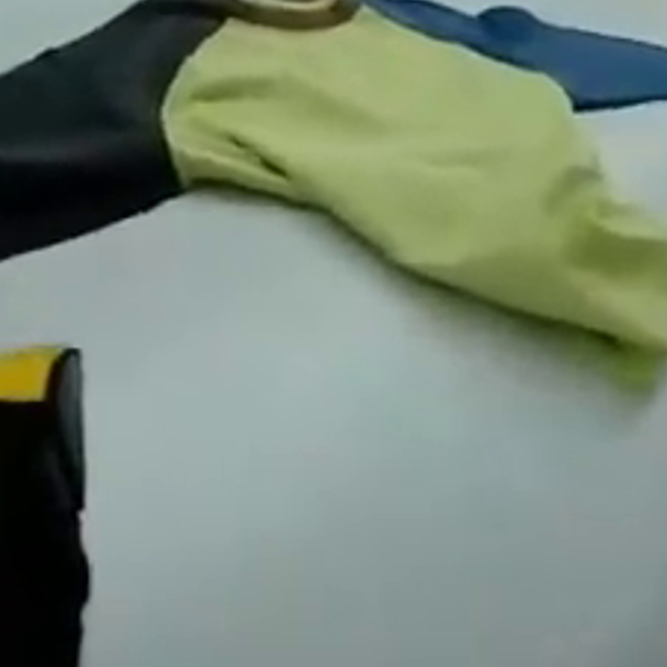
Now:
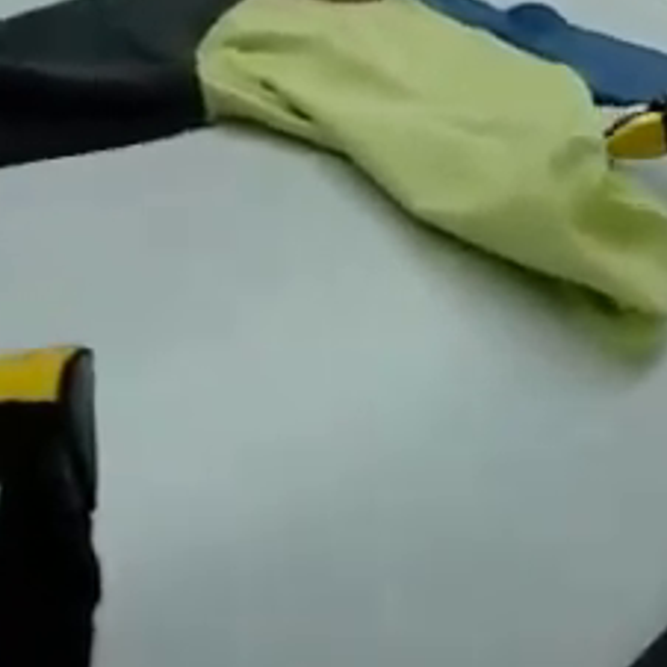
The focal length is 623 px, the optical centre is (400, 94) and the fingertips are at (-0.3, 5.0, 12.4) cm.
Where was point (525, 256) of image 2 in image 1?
[521, 301]
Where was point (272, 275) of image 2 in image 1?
[265, 351]
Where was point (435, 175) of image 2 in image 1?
[422, 222]
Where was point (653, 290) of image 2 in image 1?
[653, 322]
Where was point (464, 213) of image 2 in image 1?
[456, 263]
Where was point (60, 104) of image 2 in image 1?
[26, 191]
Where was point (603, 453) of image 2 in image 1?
[613, 495]
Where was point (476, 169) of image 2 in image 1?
[463, 209]
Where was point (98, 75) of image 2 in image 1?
[63, 153]
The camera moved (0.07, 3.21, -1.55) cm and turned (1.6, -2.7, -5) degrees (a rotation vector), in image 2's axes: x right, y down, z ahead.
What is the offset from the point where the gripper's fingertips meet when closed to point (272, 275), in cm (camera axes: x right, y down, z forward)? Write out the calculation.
In image 1: (265, 351)
Lens distortion: too large to triangulate
Estimated depth ≈ 25.1 cm
Right of the camera ≈ -5.4 cm
Down from the camera ≈ 7.7 cm
Offset = (right, down, depth) − fingertips = (-5.4, 7.7, 25.1) − (-0.3, 5.0, 12.4) = (-5.1, 2.7, 12.7) cm
If I closed now, would that point be between the fingertips? no
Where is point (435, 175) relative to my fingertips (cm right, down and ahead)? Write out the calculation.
In image 1: (422, 222)
Lens distortion: small
With the camera's turn undone = (422, 222) rotated by (-1.6, 2.7, 5) degrees = (440, 243)
Parallax in y = 243 − 175 = 68 px
Pixels from centre = 243 − 94 = 149 px
Depth = (focal length × move down − pixels from centre × move ahead) ÷ parallax = (623 × 3.21 − 149 × (-1.55)) ÷ 68 = (1999.83 − (-230.95)) ÷ 68 = 2230.78 ÷ 68 = 32.8 cm
Right of the camera = (x − centre x) × depth ÷ focal length = (435 − 400) × 32.8 ÷ 623 = 1.8 cm
Down from the camera = (y − centre y) × depth ÷ focal length = (175 − 94) × 32.8 ÷ 623 = 4.3 cm
Offset = (right, down, depth) − fingertips = (1.8, 4.3, 32.8) − (-0.3, 5.0, 12.4) = (2.1, -0.7, 20.4) cm
If I closed now, would that point be between the fingertips? no
